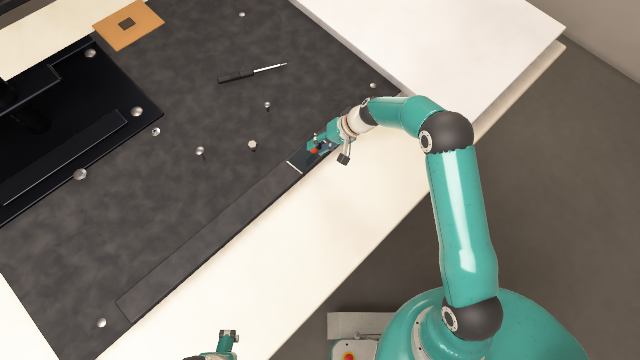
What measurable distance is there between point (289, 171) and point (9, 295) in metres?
0.80

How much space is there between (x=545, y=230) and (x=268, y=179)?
59.97 inches

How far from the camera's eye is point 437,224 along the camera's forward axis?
67.8 cm

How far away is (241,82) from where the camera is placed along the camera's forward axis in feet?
4.12

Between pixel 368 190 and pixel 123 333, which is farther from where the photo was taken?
pixel 368 190

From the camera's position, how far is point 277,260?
103.2cm

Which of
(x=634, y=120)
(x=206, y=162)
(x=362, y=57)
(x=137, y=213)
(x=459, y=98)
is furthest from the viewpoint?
(x=634, y=120)

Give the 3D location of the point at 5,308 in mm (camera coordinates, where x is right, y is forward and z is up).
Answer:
(-807, 950, -330)

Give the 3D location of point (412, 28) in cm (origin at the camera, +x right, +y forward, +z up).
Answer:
(33.6, 134.6, 55.0)

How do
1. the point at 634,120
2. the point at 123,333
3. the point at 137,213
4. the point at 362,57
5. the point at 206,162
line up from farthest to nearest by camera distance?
the point at 634,120
the point at 362,57
the point at 206,162
the point at 137,213
the point at 123,333

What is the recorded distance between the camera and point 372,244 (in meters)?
1.06

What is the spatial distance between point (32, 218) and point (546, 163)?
2.28m

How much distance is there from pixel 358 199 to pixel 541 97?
170.8cm

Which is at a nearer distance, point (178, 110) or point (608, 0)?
point (178, 110)

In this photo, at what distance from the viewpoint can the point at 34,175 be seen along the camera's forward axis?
3.485 ft

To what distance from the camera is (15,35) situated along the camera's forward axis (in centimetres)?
129.7

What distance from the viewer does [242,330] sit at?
37.65 inches

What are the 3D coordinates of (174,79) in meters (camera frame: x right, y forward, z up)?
(-0.489, 1.246, 0.338)

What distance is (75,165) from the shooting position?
1.09 metres

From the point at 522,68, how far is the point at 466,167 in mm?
888

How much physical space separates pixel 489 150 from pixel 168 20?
1.69 m

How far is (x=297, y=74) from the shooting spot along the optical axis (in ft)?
4.20

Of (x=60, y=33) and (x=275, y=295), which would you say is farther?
(x=60, y=33)
